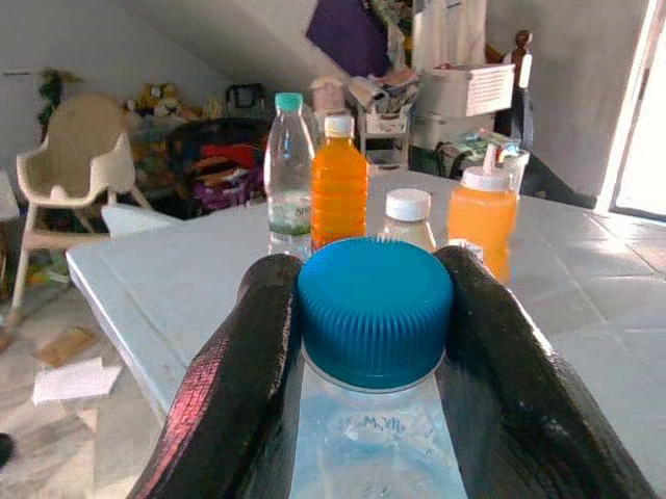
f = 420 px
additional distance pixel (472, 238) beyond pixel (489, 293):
261 millimetres
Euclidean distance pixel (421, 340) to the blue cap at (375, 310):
10 millimetres
